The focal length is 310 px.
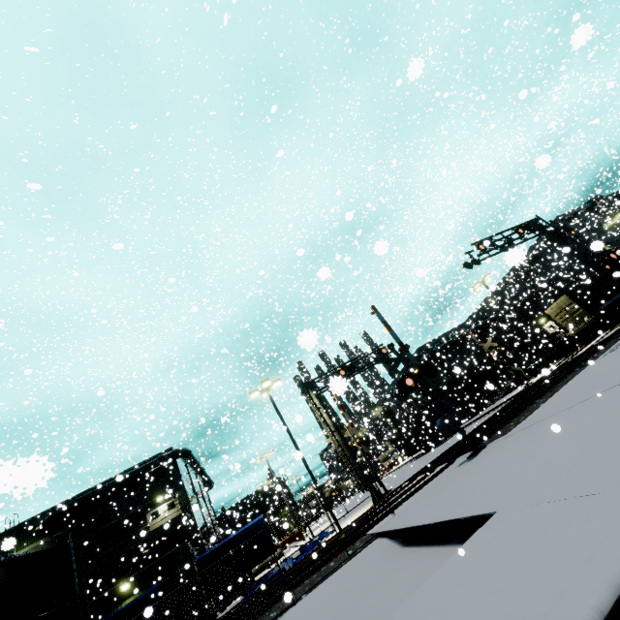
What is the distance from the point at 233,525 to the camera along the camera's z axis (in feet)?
218

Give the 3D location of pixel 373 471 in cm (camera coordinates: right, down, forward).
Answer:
(430, 1094, 2103)

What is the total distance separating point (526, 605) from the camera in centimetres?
259

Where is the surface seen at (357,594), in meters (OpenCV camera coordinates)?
(1.15, 6.81, 7.43)

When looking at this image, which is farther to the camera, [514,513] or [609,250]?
[609,250]

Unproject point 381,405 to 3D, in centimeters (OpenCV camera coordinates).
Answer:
(1346, 1804, 5859)

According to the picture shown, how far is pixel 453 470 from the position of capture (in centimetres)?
1160

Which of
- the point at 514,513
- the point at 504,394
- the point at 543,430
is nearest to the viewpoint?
the point at 514,513

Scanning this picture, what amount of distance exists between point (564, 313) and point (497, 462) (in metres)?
27.3

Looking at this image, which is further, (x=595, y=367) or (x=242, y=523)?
(x=242, y=523)

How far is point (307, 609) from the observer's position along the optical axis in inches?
317

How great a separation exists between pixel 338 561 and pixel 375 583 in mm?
3465

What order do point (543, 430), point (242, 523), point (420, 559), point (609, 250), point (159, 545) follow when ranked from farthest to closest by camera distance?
1. point (242, 523)
2. point (159, 545)
3. point (609, 250)
4. point (543, 430)
5. point (420, 559)

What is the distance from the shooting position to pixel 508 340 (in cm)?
4631

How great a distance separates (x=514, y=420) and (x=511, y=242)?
12.2m

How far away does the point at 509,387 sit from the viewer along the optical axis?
124 feet

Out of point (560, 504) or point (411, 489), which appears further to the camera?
point (411, 489)

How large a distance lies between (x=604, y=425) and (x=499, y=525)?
2.77 m

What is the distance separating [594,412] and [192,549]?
97.9ft

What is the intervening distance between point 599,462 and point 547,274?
59.4 meters

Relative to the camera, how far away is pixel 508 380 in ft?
126

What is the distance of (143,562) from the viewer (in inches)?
1063

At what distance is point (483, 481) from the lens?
7.21 m
